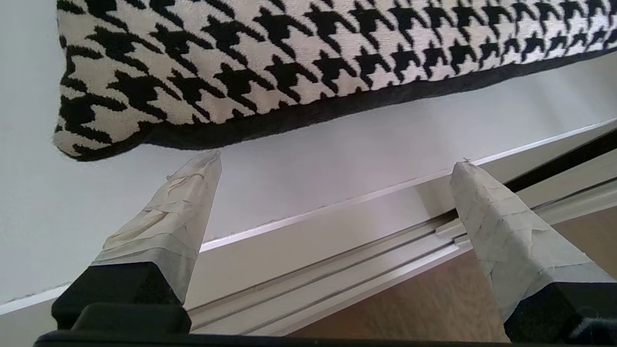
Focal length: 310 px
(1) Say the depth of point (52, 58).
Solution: ~186 millimetres
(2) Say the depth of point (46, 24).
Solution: ~190 millimetres
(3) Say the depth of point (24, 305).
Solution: ~147 millimetres
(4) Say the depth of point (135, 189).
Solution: ~177 millimetres
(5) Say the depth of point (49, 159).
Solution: ~167 millimetres
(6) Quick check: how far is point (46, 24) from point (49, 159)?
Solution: ~89 millimetres
